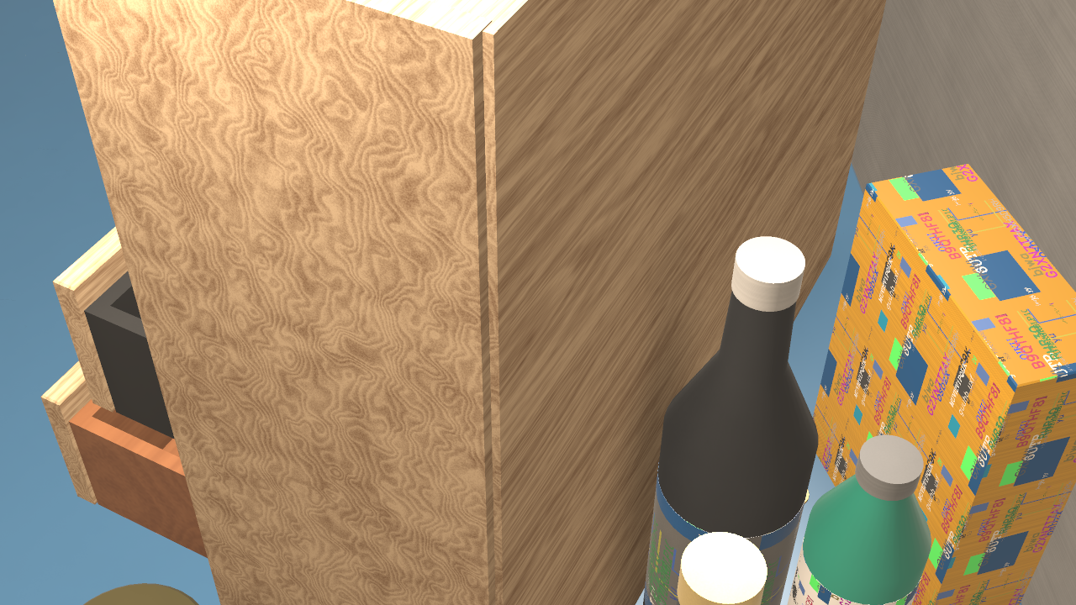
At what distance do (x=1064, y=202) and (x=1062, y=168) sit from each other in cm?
3.1

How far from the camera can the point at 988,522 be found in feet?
2.393

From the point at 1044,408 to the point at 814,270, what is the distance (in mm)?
335

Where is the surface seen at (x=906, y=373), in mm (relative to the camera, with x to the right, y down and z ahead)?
(203, 39, 752)

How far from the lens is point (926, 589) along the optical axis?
78.1 cm

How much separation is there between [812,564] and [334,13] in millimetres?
423

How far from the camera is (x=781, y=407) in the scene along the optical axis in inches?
24.88

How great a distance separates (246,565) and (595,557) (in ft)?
0.560

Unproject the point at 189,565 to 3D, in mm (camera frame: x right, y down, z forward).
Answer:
(-213, 160, 833)

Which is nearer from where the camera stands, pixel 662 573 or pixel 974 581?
pixel 662 573

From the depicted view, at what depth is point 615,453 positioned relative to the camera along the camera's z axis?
64.8cm

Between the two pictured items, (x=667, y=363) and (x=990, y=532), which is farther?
(x=990, y=532)

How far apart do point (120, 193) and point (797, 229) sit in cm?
49.4

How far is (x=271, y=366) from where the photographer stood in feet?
1.715

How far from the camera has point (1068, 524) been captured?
124.4 centimetres

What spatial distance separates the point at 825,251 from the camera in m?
1.010

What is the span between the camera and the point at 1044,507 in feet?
2.417

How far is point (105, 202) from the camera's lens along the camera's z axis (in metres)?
1.074

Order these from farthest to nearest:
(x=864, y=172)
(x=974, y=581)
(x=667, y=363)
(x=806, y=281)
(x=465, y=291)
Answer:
(x=864, y=172)
(x=806, y=281)
(x=974, y=581)
(x=667, y=363)
(x=465, y=291)

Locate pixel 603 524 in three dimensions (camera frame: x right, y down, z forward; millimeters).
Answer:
(33, 110, 676)

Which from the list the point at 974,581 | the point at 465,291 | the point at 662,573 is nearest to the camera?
the point at 465,291

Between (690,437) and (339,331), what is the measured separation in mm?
224

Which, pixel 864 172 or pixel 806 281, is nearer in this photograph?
pixel 806 281
